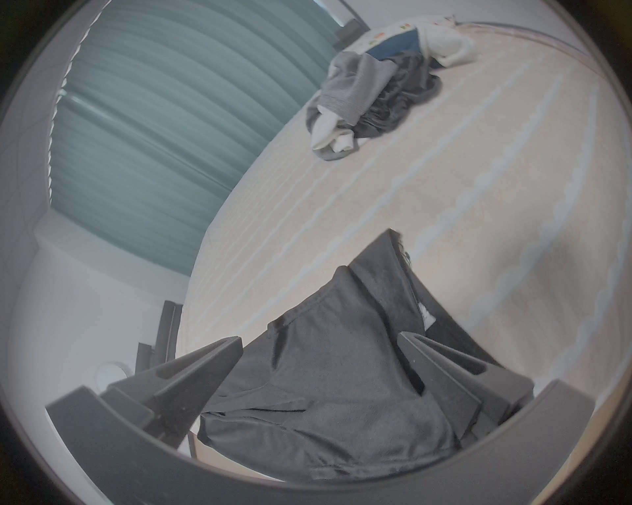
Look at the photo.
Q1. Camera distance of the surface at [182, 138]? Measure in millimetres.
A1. Approx. 1043 mm.

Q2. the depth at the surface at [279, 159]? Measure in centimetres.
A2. Approx. 60.9 cm.

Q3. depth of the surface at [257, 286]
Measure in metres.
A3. Approx. 0.316 m.

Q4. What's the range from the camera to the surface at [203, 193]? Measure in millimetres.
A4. Approx. 1473 mm.

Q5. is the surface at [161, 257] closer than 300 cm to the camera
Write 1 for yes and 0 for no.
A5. 1

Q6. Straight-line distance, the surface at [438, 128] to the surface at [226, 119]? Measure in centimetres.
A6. Approx. 155.2 cm.

